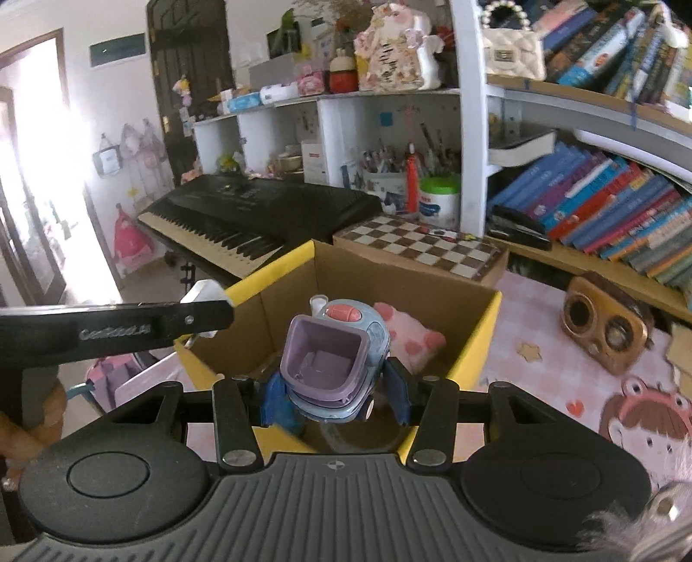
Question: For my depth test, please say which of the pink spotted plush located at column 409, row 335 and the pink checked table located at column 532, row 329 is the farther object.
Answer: The pink checked table

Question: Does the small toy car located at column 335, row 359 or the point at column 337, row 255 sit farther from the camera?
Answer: The point at column 337, row 255

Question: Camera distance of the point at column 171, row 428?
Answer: Roughly 6.4 centimeters

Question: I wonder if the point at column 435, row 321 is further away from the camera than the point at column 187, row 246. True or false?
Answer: False

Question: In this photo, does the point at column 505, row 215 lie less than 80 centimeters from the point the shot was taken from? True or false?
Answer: True

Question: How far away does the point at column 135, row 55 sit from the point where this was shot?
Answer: Roughly 160.1 centimeters

